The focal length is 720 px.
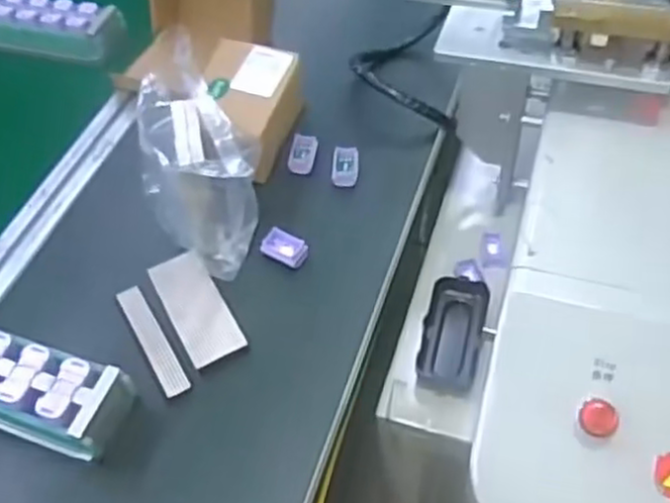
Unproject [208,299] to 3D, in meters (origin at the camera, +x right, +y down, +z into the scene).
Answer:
(-0.101, 0.038, 0.567)

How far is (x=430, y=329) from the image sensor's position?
65.7 centimetres

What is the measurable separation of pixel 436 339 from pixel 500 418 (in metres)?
0.150

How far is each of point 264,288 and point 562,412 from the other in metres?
0.239

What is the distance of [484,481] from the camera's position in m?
0.512

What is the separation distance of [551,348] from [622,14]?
251 mm

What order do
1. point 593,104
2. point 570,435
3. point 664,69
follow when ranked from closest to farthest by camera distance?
1. point 570,435
2. point 664,69
3. point 593,104

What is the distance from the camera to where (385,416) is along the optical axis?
2.049 feet

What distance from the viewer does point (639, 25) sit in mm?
538

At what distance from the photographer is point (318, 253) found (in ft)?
1.970

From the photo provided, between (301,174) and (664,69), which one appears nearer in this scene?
(664,69)

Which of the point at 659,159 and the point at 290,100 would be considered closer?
the point at 659,159

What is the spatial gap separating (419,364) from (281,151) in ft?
0.759

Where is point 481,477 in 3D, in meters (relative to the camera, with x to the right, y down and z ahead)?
(0.102, 0.158, 0.513)

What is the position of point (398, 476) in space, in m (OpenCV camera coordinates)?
(0.057, 0.205, 0.665)

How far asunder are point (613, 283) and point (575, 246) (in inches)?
1.55

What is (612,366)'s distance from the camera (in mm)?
494

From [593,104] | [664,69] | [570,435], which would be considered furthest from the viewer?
[593,104]

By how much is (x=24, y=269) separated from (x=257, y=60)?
282 mm

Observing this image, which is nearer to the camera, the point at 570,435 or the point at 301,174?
the point at 570,435

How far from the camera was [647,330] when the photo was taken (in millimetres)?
489

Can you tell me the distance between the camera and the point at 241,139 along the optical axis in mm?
517

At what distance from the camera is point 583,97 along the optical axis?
635 mm
